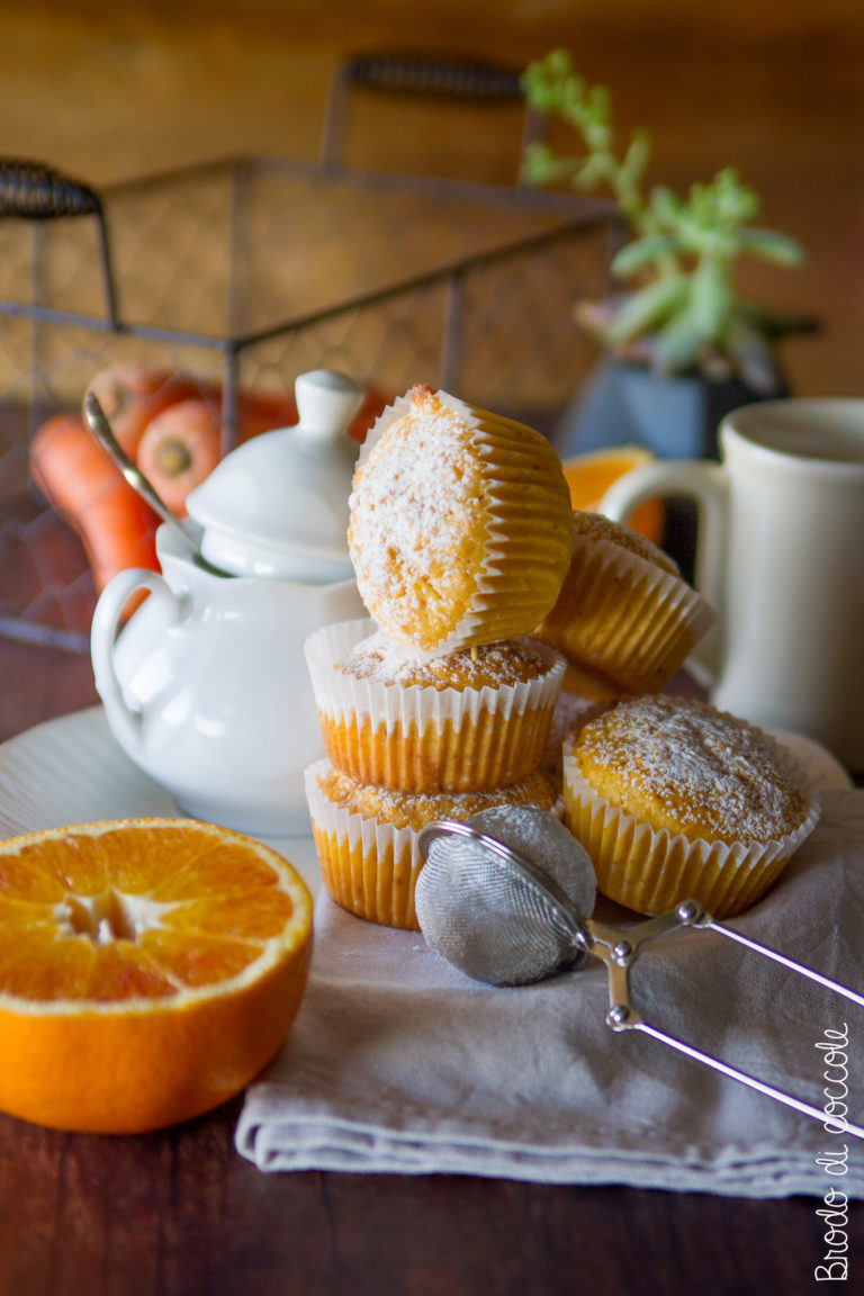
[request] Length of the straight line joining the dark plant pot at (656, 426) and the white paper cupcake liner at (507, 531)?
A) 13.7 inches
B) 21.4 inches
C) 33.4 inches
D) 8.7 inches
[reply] A
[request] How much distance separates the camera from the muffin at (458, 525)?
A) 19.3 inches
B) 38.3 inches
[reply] A
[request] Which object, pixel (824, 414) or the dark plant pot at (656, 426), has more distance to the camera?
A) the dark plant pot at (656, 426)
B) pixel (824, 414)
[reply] A
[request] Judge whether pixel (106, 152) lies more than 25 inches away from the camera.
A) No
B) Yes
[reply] B
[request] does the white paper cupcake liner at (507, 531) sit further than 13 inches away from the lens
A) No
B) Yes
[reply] B
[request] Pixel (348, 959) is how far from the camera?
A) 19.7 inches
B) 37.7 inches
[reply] A
